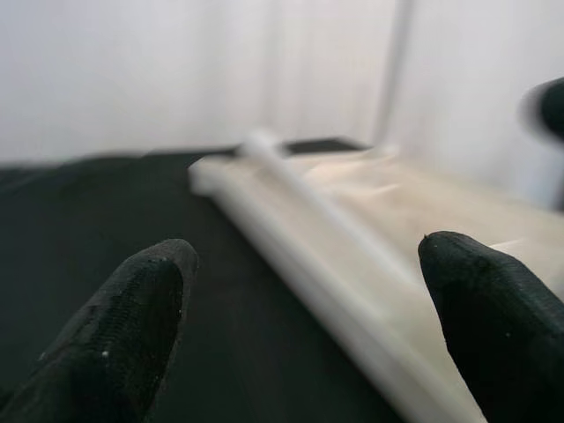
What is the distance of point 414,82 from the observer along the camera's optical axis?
0.860 meters

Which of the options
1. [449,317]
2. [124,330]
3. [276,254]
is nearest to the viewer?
[124,330]

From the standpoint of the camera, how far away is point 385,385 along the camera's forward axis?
0.210 metres

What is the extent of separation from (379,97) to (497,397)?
0.869 m

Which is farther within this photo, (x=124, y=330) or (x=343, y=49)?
(x=343, y=49)

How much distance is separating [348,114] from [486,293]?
826mm

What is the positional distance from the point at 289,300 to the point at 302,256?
0.038 m

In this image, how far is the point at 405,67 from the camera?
0.843 metres

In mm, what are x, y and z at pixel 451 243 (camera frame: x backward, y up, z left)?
(-87, -8, -40)

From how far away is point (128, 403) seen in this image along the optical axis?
6.1cm

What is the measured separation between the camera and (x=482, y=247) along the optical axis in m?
0.081

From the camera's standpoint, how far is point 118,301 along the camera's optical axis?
66 millimetres

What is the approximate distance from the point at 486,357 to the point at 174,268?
2.69 inches

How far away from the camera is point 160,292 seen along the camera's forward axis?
0.074 meters

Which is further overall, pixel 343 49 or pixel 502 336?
pixel 343 49

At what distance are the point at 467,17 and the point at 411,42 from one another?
0.142 meters

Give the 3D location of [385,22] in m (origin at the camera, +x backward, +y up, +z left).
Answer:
(-0.806, 0.425, -0.224)

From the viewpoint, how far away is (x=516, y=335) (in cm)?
6.2

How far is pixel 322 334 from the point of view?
0.846 ft

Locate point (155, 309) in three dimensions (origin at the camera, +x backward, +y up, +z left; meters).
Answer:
(-0.071, -0.020, 0.026)

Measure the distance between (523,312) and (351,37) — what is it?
2.779 ft

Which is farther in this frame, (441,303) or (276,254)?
(276,254)

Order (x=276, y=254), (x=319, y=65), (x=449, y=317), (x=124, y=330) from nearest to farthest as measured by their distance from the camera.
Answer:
(x=124, y=330) → (x=449, y=317) → (x=276, y=254) → (x=319, y=65)
